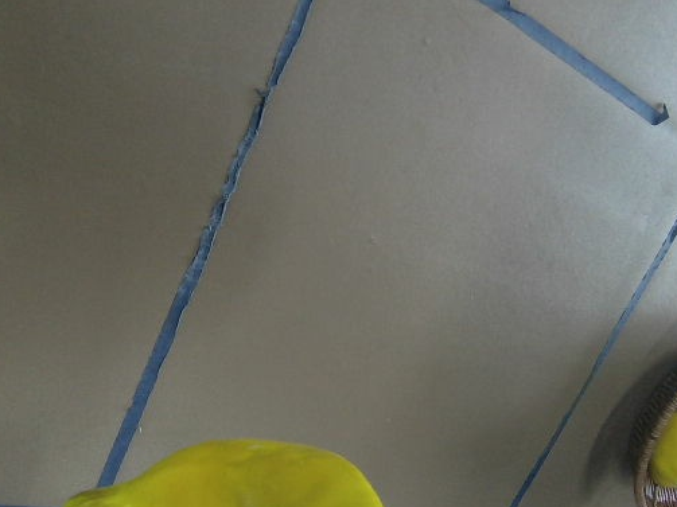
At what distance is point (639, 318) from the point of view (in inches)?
22.77

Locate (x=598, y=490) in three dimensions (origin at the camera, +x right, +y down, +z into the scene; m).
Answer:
(0.270, 0.247, 0.653)

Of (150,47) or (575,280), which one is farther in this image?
(575,280)

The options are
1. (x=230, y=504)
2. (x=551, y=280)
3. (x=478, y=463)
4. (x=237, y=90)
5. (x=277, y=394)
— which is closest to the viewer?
(x=230, y=504)

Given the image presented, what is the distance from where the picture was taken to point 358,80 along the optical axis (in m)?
0.371

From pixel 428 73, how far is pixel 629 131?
0.191 metres

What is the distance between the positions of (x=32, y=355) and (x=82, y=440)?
0.066 metres

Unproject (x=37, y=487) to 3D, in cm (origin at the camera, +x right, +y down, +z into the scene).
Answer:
(-18.2, 14.2, 36.4)

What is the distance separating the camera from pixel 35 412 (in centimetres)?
34.8

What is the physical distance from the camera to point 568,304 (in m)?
0.527

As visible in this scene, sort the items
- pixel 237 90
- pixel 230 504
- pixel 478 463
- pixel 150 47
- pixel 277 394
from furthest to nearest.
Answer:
pixel 478 463 → pixel 277 394 → pixel 237 90 → pixel 150 47 → pixel 230 504

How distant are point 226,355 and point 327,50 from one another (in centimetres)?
19.4

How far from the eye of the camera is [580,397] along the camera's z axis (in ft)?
1.903

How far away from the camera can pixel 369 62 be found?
0.370 metres

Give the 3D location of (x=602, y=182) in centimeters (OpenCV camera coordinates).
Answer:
(20.2, -5.4, 49.4)

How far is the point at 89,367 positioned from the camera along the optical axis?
1.162ft

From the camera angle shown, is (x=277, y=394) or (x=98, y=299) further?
(x=277, y=394)

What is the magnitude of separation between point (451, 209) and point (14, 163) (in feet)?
0.893

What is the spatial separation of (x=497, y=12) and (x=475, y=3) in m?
0.018

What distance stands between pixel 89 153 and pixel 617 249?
419 mm

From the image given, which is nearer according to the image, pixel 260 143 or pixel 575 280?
pixel 260 143

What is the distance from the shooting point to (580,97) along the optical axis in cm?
45.4

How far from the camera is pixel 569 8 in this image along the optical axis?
0.422 m
